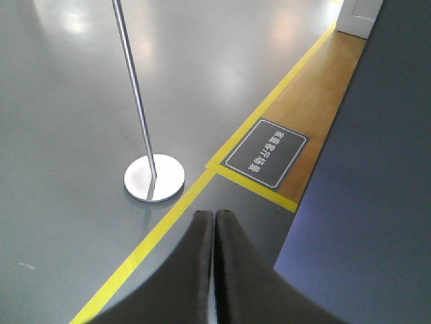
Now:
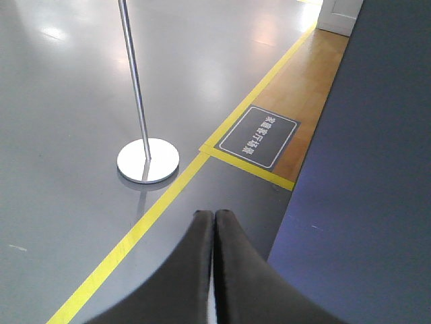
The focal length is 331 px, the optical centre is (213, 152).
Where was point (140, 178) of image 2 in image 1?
[145, 197]
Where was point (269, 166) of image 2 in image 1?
[274, 185]
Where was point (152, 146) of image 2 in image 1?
[157, 162]
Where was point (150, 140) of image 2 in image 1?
[156, 155]
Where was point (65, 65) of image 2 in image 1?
[80, 73]
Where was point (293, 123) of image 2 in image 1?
[303, 139]
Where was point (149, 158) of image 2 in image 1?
[155, 176]
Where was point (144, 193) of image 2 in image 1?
[149, 212]
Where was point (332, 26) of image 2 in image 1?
[351, 28]
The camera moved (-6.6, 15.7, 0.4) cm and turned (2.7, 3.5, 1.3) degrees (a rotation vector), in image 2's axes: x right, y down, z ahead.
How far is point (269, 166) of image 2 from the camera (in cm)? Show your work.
Same point in image 1: (274, 185)
Lens distortion: small
Without the rotation = (274, 185) rotated by (-2.7, -3.5, -1.3) degrees = (254, 199)
Parallax in y = 199 - 166 = 33 px
Pixels from centre = 199 - 152 = 47 px
Depth = (focal length * move down - pixels from centre * move ahead) / parallax = (331 * 15.7 - 47 * 0.4) / 33 = (5196.7 - 18.8) / 33 = 5177.9 / 33 = 156.9 cm
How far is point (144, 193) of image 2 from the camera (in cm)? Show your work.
Same point in image 1: (149, 212)
Lens distortion: small
Without the rotation = (149, 212) rotated by (-2.7, -3.5, -1.3) degrees = (129, 231)
Parallax in y = 231 - 193 = 38 px
Pixels from centre = 231 - 152 = 79 px
Depth = (focal length * move down - pixels from centre * move ahead) / parallax = (331 * 15.7 - 79 * 0.4) / 38 = (5196.7 - 31.6) / 38 = 5165.1 / 38 = 135.9 cm
